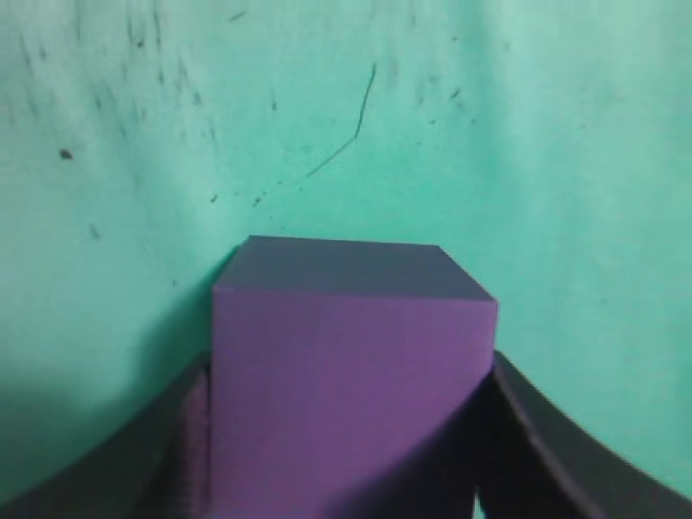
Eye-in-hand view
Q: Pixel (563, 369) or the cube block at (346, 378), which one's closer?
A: cube block at (346, 378)
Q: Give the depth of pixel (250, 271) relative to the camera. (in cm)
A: 11.3
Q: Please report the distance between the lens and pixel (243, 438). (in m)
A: 0.104
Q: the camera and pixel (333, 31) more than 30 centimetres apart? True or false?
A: false
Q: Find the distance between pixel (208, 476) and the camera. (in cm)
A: 10.3
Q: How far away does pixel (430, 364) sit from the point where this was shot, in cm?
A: 10.4
